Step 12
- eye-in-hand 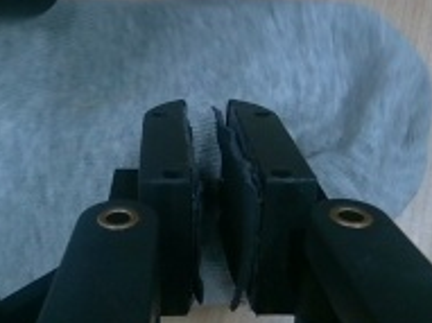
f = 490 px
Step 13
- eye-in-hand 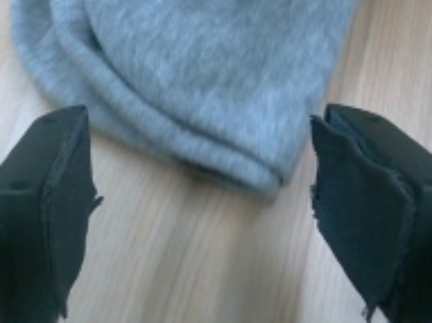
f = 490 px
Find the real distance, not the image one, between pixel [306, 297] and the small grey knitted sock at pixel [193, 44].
0.075 m.
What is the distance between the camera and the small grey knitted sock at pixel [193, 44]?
0.139 m.
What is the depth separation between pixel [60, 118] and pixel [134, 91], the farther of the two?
0.042 m.
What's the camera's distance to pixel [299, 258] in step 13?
0.129 m.
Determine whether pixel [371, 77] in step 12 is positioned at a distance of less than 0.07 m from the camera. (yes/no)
No.
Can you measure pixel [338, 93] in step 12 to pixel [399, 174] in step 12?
0.024 m.
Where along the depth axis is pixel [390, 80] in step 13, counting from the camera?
0.152 m.
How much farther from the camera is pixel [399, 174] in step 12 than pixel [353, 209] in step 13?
0.030 m.
